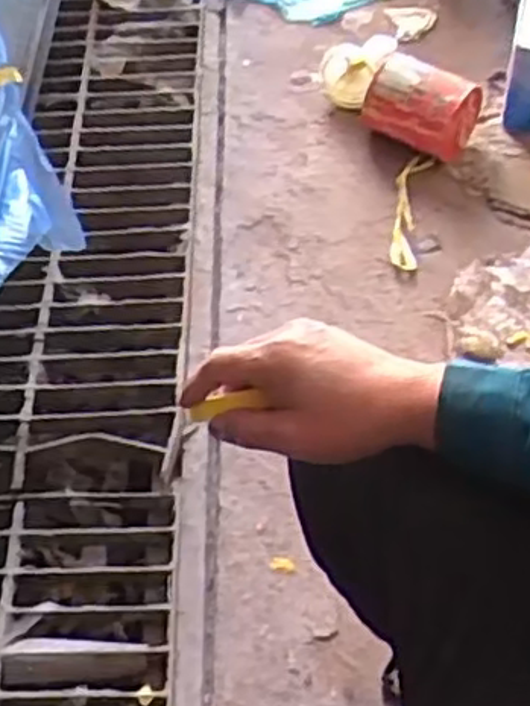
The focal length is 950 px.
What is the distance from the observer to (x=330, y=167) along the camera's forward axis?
4.327ft

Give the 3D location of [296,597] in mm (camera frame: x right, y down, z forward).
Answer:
(32, 249, 971)

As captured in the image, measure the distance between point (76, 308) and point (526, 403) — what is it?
2.377 ft

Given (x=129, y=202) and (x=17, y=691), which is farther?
(x=129, y=202)

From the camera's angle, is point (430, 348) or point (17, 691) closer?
point (17, 691)

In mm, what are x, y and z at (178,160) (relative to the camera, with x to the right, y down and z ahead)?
(-122, -271, 1322)

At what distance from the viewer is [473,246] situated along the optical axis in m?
1.235

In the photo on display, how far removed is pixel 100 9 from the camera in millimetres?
1509

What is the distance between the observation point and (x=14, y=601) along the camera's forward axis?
967 mm

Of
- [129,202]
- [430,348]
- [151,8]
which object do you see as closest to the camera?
[430,348]

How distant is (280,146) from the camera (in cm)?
133.9

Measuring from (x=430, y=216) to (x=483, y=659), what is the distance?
2.527 ft

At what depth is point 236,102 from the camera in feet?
4.539

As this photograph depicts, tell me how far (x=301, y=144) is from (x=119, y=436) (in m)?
0.530

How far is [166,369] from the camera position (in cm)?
110.3

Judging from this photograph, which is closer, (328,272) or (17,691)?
(17,691)

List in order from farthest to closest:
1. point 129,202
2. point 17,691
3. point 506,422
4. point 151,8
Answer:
1. point 151,8
2. point 129,202
3. point 17,691
4. point 506,422

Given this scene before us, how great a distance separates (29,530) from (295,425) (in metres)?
0.524

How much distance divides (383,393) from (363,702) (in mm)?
471

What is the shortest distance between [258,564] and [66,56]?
0.867 meters

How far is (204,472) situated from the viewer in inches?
40.43

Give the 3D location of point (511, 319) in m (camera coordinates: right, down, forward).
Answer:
(0.300, -0.041, 1.169)

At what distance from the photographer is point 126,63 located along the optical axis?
1.448m
